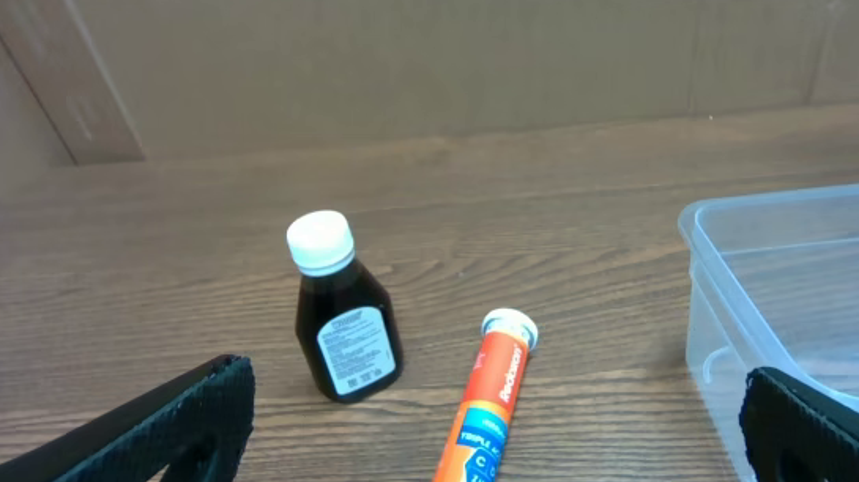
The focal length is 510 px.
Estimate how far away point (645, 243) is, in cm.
40.3
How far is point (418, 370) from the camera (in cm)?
31.1
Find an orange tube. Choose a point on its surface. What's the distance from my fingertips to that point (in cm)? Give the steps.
Where the fingertips would meet: at (491, 386), depth ≈ 9.5 cm
Orange tube: at (494, 402), depth ≈ 25.5 cm
Ahead = object depth - fingertip depth = 25.5 - 9.5 = 16.0 cm
Right of the fingertips ≈ -0.1 cm
Down from the fingertips ≈ 6.4 cm
Straight-line distance = sqrt(ahead^2 + right^2 + down^2) = sqrt(16.0^2 + (-0.1)^2 + 6.4^2) = 17.2 cm
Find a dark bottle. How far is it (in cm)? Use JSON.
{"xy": [344, 312], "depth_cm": 26.4}
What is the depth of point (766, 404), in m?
0.088
